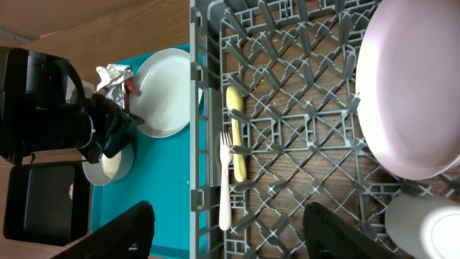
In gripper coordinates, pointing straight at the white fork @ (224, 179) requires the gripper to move down.
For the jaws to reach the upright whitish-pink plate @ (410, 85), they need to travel 18.8 centimeters to the right, 1.2 centimeters up and 16.6 centimeters forward.
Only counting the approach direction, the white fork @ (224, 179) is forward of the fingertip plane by 24.0 centimeters.
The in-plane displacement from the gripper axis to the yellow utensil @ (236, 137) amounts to 1.1 centimeters to the right and 10.0 centimeters down.
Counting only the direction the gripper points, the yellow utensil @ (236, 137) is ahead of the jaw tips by 26.9 centimeters.
